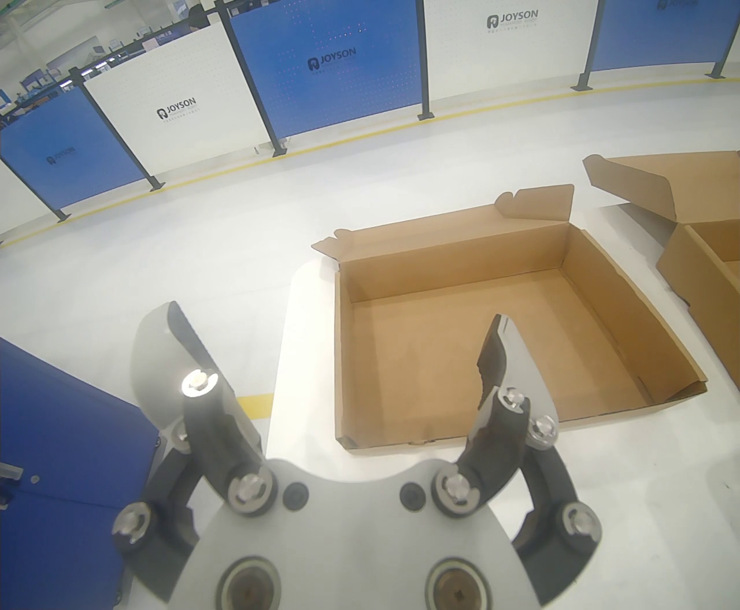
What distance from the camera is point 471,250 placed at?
370mm

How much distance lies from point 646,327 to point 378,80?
304.3 cm

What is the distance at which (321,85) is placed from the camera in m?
2.49

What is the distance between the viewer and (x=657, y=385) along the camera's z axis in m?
0.25

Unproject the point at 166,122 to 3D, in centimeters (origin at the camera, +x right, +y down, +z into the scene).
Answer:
(-195.6, -185.4, 266.4)

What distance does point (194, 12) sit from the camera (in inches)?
80.57

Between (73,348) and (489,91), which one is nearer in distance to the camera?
(73,348)

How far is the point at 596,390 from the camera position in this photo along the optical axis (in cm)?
27.4

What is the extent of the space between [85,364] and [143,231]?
1462 mm

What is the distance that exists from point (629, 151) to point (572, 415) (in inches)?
97.92

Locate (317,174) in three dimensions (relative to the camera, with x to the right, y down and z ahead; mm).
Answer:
(-362, -1159, 2437)

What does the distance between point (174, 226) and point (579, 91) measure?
406.7 cm

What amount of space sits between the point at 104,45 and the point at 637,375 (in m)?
4.47

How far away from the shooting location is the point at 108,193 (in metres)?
3.27

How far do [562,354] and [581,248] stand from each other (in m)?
0.14

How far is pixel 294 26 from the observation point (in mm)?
2109

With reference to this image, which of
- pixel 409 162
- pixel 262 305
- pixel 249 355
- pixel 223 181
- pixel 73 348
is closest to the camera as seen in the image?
pixel 249 355

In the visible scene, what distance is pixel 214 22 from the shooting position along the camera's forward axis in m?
2.10

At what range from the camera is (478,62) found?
2.35 metres

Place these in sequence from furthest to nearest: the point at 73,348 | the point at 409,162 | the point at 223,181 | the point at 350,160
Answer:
the point at 223,181 > the point at 350,160 > the point at 409,162 > the point at 73,348

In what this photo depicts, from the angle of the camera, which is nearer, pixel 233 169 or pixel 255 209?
pixel 255 209

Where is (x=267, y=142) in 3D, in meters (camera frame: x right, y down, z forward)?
(-0.978, -1.746, 2.929)
